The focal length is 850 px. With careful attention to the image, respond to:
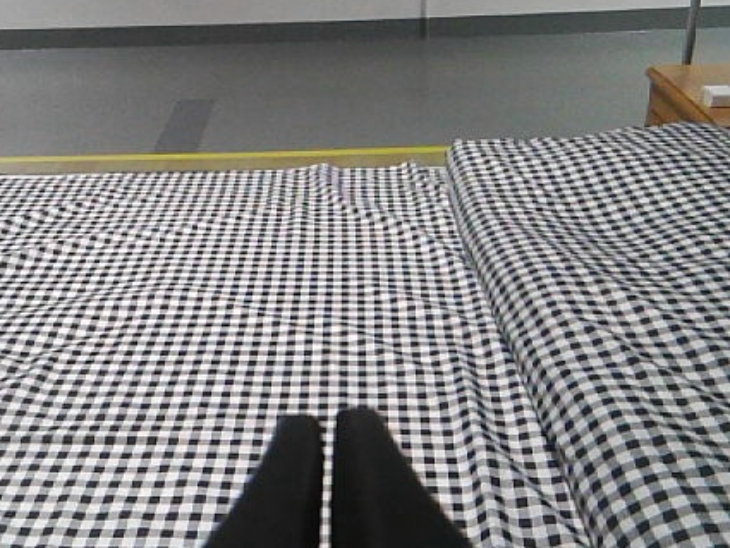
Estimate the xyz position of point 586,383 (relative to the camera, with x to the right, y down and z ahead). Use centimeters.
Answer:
(20.4, 10.1, 78.9)

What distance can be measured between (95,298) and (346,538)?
105.7cm

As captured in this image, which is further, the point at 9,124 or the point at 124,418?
the point at 9,124

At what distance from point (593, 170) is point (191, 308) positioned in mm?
617

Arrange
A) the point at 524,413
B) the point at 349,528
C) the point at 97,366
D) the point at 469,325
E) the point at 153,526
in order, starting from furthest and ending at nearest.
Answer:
the point at 469,325
the point at 97,366
the point at 524,413
the point at 153,526
the point at 349,528

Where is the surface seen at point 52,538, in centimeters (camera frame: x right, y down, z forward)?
(-26.4, 22.4, 71.3)

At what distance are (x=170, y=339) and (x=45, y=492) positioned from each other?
267 millimetres

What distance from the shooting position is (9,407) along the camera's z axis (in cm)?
88.2

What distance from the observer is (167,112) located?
3.563 metres

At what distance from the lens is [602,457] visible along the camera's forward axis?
0.711 m

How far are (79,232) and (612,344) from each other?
0.813 metres

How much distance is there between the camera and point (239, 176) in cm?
146.9

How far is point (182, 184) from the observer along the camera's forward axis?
1447mm

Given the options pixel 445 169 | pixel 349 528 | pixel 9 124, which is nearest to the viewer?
pixel 349 528

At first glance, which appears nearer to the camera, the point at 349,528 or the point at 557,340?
the point at 349,528

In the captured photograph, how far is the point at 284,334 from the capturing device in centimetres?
100.0

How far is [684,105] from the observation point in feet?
6.003

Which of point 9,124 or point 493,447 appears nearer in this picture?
point 493,447

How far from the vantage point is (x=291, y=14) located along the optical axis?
4.634 meters

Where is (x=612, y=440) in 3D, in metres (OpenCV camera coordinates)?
(0.205, 0.138, 0.714)

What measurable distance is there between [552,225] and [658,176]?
196 millimetres

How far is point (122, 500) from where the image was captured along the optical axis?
2.470 ft

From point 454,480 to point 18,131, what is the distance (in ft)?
10.305
